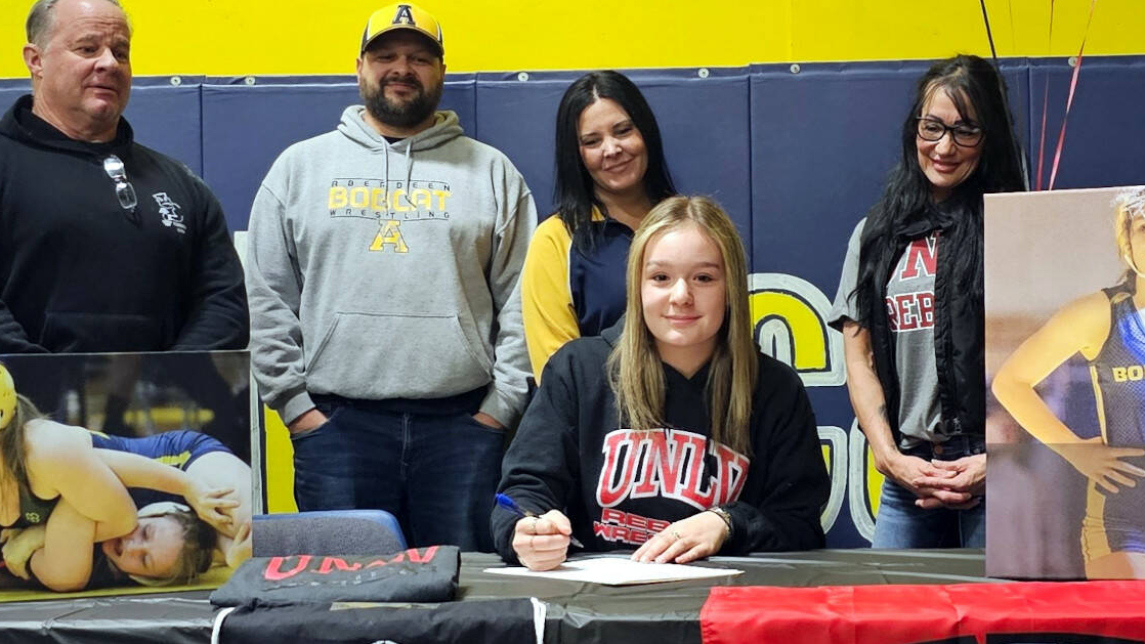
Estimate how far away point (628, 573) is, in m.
1.76
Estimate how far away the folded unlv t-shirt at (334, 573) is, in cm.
159.2
